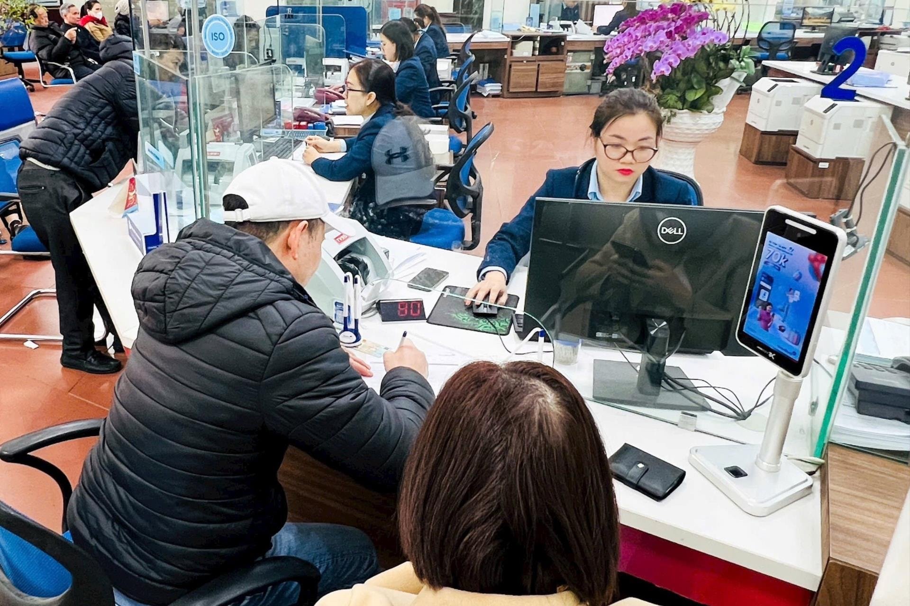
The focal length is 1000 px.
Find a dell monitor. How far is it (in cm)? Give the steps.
Location: (641, 287)
Edges: (531, 258), (738, 313)
Size in pixels = sqrt((738 - 531)^2 + (313 - 258)^2) = 214 px
True size: about 42.7 cm
Depth = focal length * true size / size in pixels = 1000 * 42.7 / 214 = 199.5 cm
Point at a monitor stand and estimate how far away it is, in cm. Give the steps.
Location: (645, 377)
Edges: (594, 374), (691, 381)
Size in pixels = sqrt((691 - 594)^2 + (381 - 374)^2) = 97 px
True size: about 19.5 cm
Depth = focal length * true size / size in pixels = 1000 * 19.5 / 97 = 201.0 cm
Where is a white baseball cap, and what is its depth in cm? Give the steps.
Location: (282, 195)
Edges: (227, 185), (352, 228)
Size in pixels = sqrt((352 - 227)^2 + (228 - 185)^2) = 132 px
True size: about 24.6 cm
Depth = focal length * true size / size in pixels = 1000 * 24.6 / 132 = 186.4 cm
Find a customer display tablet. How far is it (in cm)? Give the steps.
Location: (789, 288)
Edges: (774, 362), (804, 215)
Size in pixels = sqrt((804 - 774)^2 + (362 - 215)^2) = 150 px
True size: about 24.7 cm
Depth = focal length * true size / size in pixels = 1000 * 24.7 / 150 = 164.7 cm
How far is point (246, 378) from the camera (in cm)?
163.5
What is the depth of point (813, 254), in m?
1.59
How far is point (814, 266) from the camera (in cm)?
158.6
